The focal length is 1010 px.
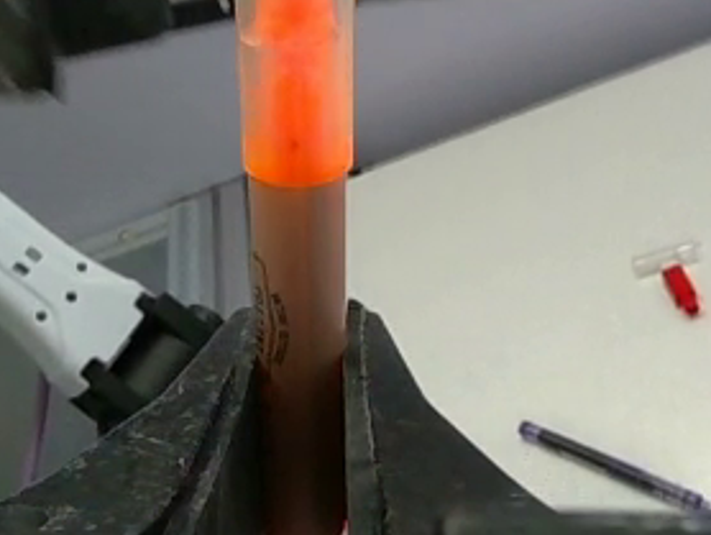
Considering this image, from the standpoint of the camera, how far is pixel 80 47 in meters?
0.18

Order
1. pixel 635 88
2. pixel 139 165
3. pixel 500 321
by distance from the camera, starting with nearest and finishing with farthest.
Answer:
pixel 500 321 → pixel 635 88 → pixel 139 165

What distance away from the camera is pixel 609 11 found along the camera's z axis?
79.1cm

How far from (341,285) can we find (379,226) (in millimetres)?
650

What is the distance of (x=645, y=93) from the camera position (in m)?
0.76

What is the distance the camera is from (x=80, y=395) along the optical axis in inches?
21.20

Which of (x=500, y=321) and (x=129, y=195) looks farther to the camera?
(x=129, y=195)

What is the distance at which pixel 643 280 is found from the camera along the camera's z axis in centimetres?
64.3

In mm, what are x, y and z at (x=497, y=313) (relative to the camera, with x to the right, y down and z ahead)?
(93, 30, 669)

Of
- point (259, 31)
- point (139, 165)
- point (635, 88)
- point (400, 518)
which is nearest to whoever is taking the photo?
point (400, 518)

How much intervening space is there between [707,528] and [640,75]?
30.91 inches

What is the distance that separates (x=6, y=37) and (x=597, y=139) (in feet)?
2.23

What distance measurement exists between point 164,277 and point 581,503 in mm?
395

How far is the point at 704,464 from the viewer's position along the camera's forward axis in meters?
0.55

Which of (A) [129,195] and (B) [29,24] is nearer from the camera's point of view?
(B) [29,24]

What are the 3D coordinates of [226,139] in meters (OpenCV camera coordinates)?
(-0.108, -0.107, 0.836)

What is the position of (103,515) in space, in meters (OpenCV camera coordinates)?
(-0.019, 0.018, 0.075)

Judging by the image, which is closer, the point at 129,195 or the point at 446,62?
the point at 446,62

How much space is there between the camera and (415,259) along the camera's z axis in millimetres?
730

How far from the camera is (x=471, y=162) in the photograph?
778mm

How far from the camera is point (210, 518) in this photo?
0.287ft

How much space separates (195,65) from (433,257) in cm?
24.4

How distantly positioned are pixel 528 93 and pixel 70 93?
373 mm
